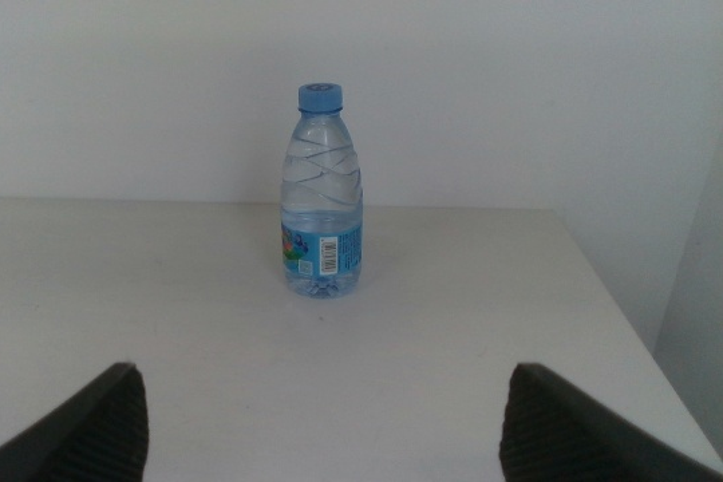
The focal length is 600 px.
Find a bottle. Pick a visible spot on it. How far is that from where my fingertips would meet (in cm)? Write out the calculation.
Where the fingertips would meet: pixel (328, 402), depth: about 11.9 cm
Bottle: pixel (320, 181), depth: about 45.2 cm
Ahead = object depth - fingertip depth = 45.2 - 11.9 = 33.3 cm
Right of the fingertips: about 1.3 cm
Down from the fingertips: about -7.6 cm
Distance = sqrt(ahead^2 + right^2 + down^2) = sqrt(33.3^2 + 1.3^2 + (-7.6)^2) = 34.2 cm
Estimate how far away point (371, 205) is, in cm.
66.3
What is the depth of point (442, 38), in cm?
57.5
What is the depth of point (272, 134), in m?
0.64
